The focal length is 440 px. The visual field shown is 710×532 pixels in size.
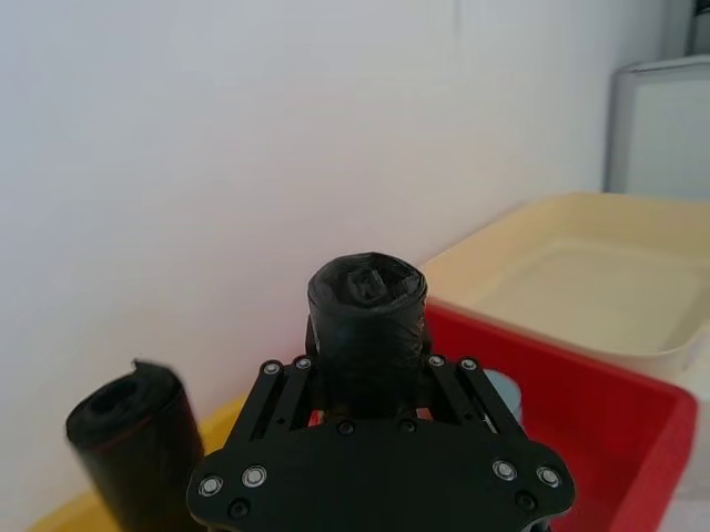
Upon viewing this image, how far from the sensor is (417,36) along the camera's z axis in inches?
17.25

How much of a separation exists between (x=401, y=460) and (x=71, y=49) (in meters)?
0.275

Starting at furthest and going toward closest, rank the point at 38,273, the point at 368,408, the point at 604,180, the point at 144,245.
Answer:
the point at 604,180 → the point at 144,245 → the point at 38,273 → the point at 368,408

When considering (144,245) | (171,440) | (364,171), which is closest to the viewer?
(171,440)

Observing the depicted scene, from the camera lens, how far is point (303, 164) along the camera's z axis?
363 millimetres

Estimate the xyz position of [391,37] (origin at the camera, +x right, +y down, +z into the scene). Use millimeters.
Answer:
(35, -220, 414)

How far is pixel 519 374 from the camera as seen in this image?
1.132ft

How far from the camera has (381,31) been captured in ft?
1.327

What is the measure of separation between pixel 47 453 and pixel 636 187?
36.02 inches

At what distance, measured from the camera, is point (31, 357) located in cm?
24.6

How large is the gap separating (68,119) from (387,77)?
28.0 cm

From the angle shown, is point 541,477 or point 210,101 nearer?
point 541,477

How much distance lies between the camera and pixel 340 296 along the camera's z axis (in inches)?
5.42

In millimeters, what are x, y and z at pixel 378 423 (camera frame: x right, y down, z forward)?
(7, 43, 121)

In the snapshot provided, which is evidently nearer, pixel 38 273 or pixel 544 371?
pixel 38 273

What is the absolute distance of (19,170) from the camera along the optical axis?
22.8 cm

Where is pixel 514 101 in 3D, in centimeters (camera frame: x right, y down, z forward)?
(21.2, -22.0, 57.5)

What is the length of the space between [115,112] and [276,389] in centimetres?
20.9

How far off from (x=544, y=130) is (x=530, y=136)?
0.037 meters

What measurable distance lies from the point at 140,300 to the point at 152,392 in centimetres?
11.2

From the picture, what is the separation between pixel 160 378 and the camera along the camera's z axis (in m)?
0.203

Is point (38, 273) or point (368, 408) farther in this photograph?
point (38, 273)

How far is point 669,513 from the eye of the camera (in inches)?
10.38
